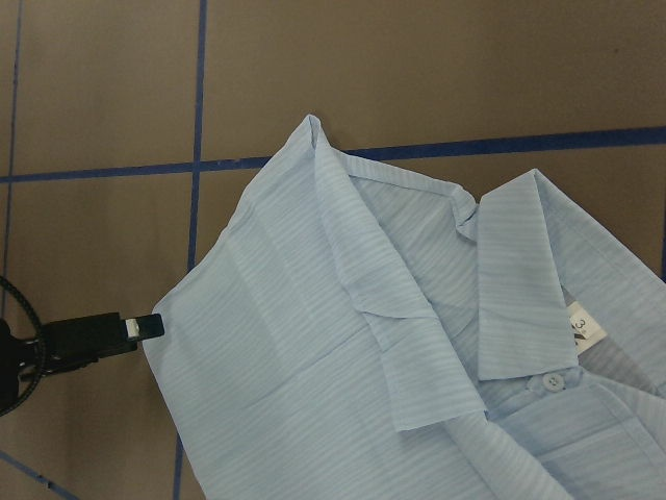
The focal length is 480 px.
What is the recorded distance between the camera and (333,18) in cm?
39.2

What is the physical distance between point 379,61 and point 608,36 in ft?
0.505

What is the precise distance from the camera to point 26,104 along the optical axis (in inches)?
26.13

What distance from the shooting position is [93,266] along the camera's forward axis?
0.564 m

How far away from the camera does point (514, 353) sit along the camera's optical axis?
308 millimetres

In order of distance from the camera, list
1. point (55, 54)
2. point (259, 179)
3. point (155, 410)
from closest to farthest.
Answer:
point (259, 179) → point (155, 410) → point (55, 54)

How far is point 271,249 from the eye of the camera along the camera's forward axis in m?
0.414

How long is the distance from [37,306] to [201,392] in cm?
32.2

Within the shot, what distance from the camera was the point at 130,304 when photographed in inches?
20.62

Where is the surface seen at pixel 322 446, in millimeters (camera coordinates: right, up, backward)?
(-10, -157, -383)

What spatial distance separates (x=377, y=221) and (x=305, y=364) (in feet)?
0.433

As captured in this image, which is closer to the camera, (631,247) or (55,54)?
(631,247)

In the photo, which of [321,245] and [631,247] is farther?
[321,245]

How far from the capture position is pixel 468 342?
327 millimetres

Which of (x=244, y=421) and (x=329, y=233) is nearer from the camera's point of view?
(x=329, y=233)

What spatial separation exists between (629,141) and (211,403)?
390mm

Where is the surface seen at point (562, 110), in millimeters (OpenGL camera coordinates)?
(142, 85, -298)

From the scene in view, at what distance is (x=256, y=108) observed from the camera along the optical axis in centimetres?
43.4

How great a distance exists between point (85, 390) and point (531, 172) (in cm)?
53.7

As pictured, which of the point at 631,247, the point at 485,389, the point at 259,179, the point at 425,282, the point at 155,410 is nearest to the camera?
the point at 631,247

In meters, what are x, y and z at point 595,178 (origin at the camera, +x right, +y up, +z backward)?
(0.156, 0.042, -0.288)

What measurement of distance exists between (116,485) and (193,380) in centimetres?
18.4

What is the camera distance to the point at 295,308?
0.400 meters
